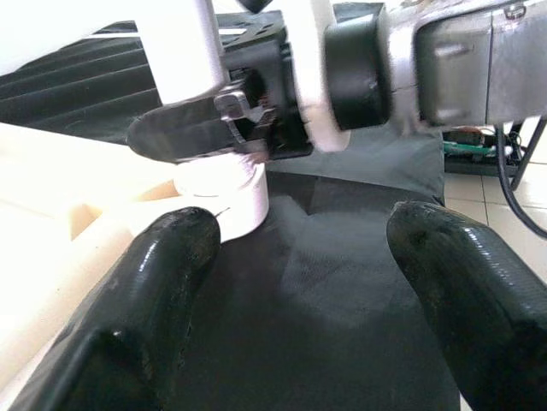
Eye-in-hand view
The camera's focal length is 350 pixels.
Check whether the distance from the camera to the spot at <142, 119> is below 7cm.
No.
At what distance from the camera does the spot at <443, 118> appear?
Its depth is about 12.6cm.
What depth would a depth sensor at the camera report for the spot at <264, 74>?
I'd say 13.3cm.
depth of the spot at <486, 294>
The camera is 6.1cm from the spot at <486, 294>.
Distance of the spot at <455, 295> relative to the spot at <264, 74>?
I get 10.1cm.
